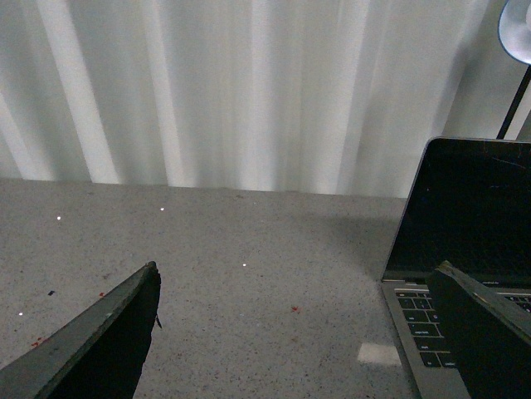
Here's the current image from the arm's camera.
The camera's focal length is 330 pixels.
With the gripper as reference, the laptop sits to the right.
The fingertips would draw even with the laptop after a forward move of 9.2 inches.
